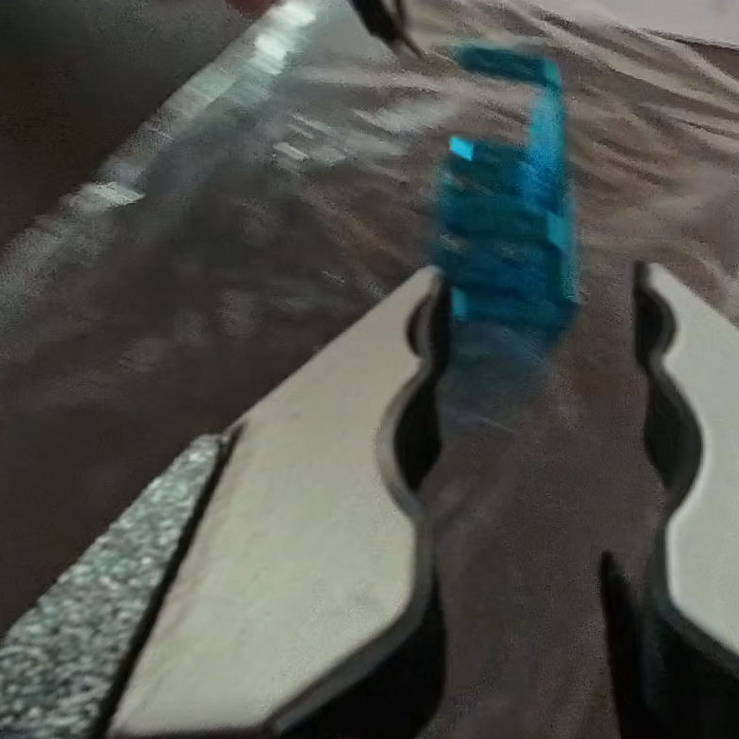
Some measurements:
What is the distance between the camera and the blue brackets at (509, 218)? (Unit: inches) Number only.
7.7
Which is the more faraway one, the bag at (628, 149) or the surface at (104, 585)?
bag at (628, 149)
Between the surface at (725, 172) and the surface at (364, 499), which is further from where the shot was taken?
surface at (725, 172)
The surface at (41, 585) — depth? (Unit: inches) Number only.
7.3
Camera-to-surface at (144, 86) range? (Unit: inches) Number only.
9.9
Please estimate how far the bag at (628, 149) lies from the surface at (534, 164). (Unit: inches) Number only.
3.1
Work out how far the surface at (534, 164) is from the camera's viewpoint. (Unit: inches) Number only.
7.5
